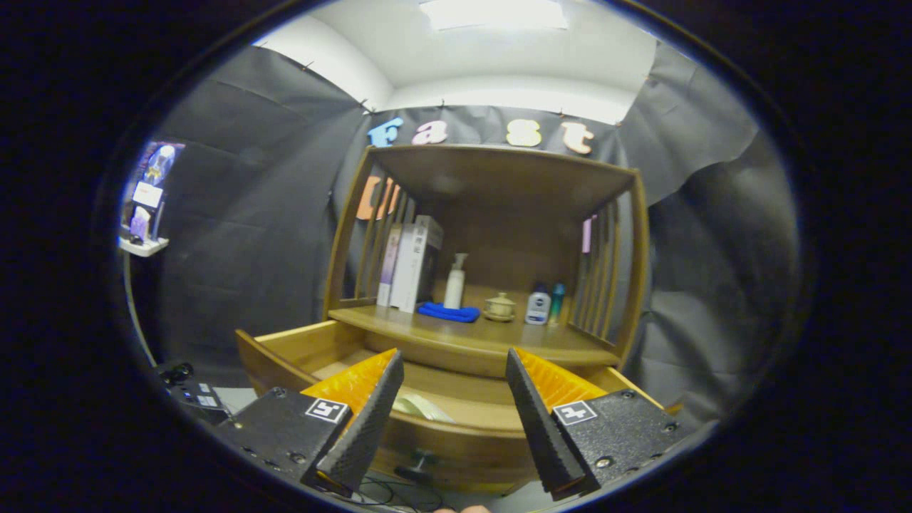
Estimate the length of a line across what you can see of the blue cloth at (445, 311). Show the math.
Real span: about 14.9 cm
Edge pixels: (418, 308), (479, 316)
Span in pixels = sqrt((479 - 418)^2 + (316 - 308)^2) = 62 px
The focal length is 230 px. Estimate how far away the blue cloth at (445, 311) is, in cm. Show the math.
Depth = focal length * real span / span in pixels = 230 * 14.9 / 62 = 55.3 cm
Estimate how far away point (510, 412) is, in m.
0.292
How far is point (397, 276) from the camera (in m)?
0.550
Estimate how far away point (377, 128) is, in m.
1.264
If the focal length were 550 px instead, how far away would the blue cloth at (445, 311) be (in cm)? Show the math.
Depth = focal length * real span / span in pixels = 550 * 14.9 / 62 = 132.2 cm
